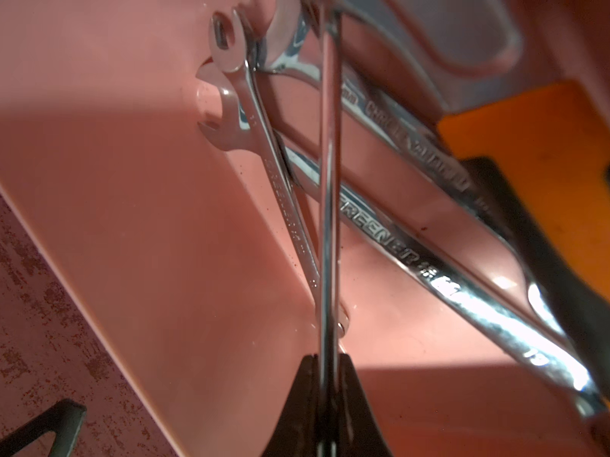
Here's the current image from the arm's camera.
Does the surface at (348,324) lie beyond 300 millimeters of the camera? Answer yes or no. no
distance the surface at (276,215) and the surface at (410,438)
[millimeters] Estimated: 140 millimeters.
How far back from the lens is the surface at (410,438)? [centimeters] Depth: 14.3 centimeters.
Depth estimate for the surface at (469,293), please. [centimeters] Around 9.8 centimeters.
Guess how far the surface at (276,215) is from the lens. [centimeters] Approximately 14.5 centimeters.
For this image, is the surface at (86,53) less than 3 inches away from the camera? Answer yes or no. no
